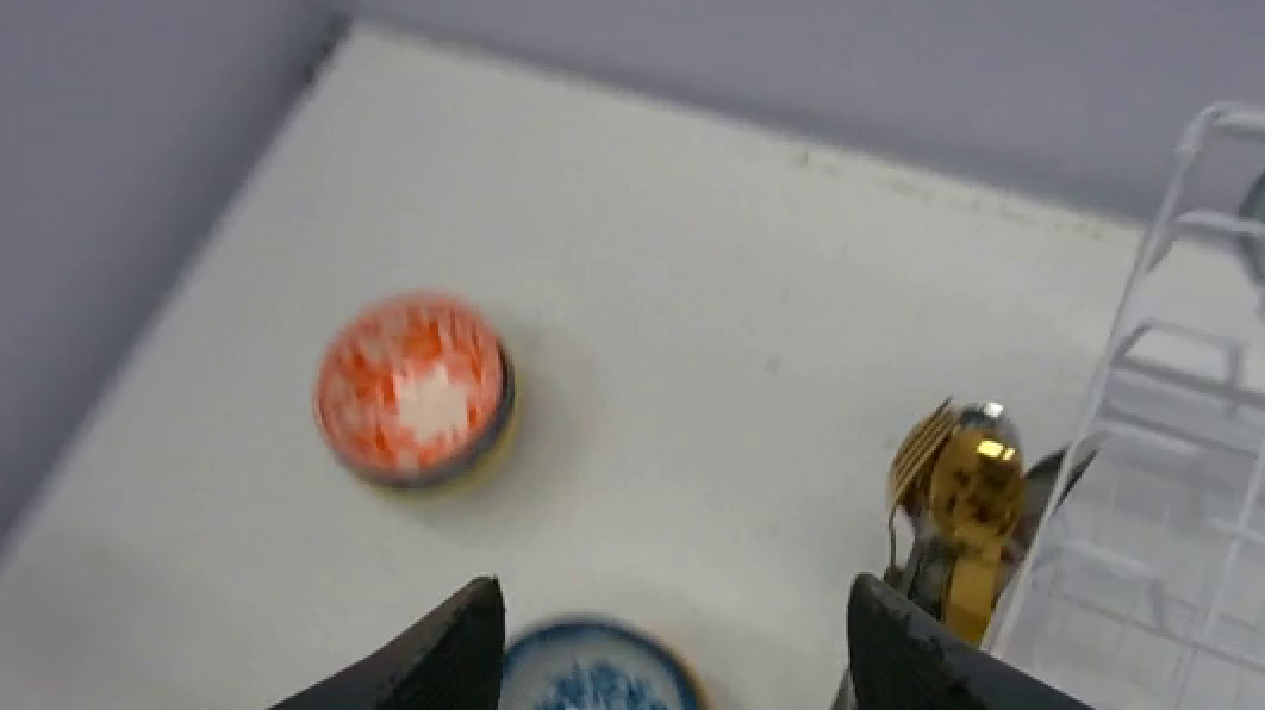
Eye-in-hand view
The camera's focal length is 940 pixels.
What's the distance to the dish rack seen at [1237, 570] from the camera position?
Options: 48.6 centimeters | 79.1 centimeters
48.6 centimeters
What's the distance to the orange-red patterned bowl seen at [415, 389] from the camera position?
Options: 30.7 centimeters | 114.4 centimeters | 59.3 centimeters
59.3 centimeters
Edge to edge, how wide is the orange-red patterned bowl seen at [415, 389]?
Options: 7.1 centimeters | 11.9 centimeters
11.9 centimeters
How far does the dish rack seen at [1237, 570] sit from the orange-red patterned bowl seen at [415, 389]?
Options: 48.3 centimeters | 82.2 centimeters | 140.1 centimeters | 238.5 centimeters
48.3 centimeters
